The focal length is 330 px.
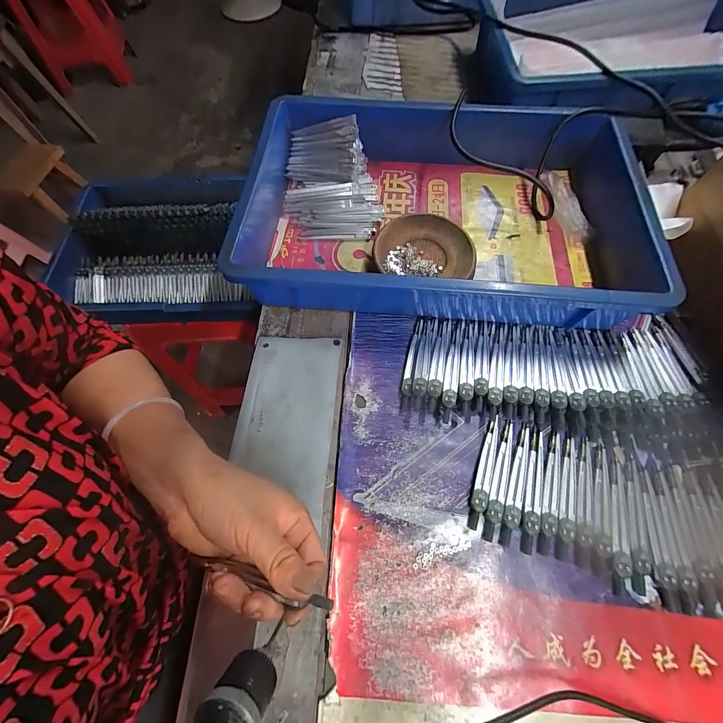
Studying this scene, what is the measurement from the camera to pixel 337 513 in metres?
0.293

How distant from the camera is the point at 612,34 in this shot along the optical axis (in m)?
0.570

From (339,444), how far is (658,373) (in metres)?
0.333

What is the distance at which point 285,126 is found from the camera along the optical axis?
43.4 centimetres

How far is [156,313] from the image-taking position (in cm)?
52.0

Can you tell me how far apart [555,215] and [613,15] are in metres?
0.455

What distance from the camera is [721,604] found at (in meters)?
0.262

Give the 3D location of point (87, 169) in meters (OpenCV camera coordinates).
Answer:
(-1.247, -0.874, 1.480)

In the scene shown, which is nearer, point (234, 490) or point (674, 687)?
point (234, 490)

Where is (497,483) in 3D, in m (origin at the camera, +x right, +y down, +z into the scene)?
(0.126, 0.113, 0.300)

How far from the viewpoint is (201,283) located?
57.6 cm

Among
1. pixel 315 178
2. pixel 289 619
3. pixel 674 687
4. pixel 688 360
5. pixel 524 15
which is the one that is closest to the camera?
pixel 289 619

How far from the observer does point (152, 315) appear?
0.530 meters

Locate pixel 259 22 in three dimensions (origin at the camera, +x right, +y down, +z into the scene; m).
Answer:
(-0.468, -1.554, 1.491)

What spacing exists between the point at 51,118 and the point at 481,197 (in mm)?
1902

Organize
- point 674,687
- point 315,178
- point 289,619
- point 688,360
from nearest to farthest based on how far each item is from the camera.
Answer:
point 289,619 → point 674,687 → point 688,360 → point 315,178

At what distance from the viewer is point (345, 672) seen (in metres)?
0.251

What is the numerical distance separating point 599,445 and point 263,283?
0.361m

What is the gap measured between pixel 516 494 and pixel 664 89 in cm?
55.8

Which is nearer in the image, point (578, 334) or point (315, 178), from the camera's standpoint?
point (578, 334)

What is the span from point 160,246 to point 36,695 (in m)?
0.613

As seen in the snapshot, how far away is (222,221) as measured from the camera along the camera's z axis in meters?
0.573

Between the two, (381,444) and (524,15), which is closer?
(381,444)
